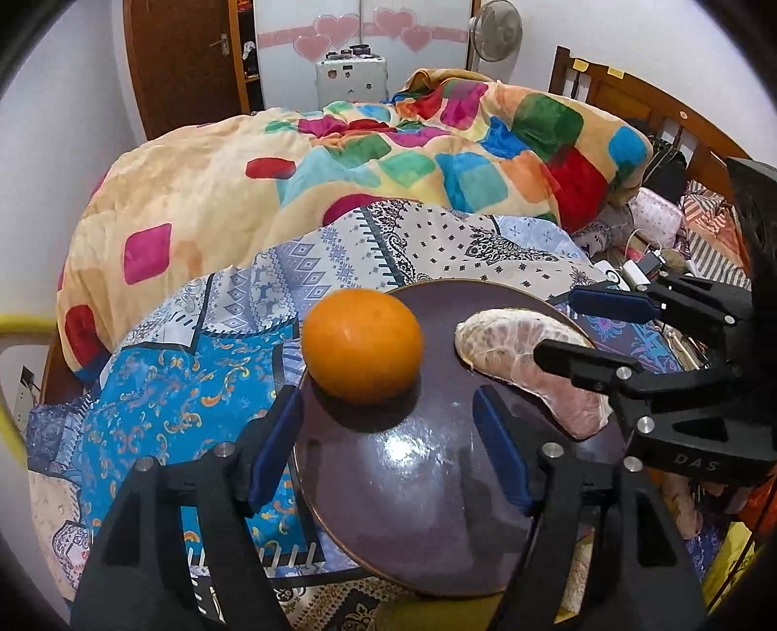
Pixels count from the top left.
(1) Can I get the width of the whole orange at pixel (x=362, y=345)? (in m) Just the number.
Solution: 0.061
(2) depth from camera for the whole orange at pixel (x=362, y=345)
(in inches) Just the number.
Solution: 5.3
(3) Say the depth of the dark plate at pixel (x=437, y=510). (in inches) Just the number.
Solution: 5.0
